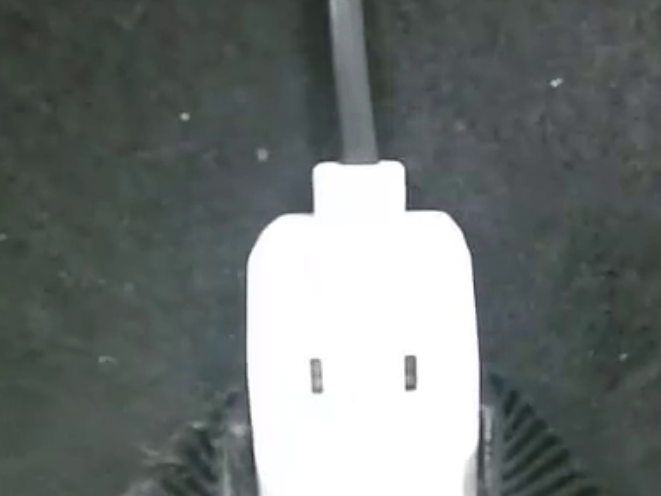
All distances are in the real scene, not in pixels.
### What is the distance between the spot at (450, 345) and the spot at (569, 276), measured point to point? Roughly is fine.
28 mm.

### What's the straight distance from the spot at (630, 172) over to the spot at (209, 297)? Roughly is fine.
65 mm.

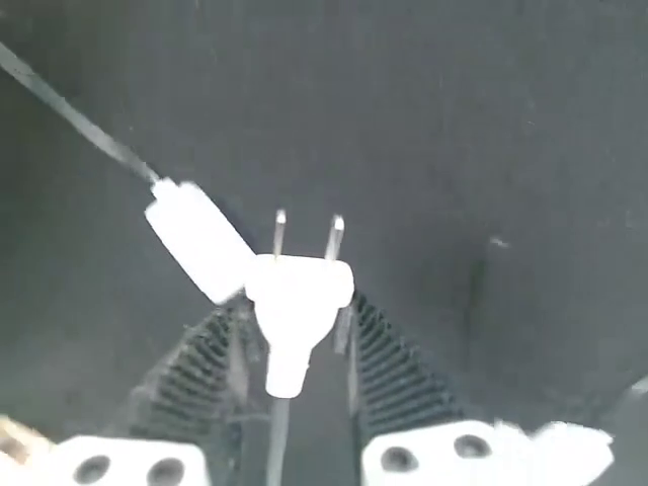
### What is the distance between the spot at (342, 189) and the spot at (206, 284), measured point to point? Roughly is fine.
89 mm.

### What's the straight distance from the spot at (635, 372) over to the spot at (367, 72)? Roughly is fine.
286 mm.

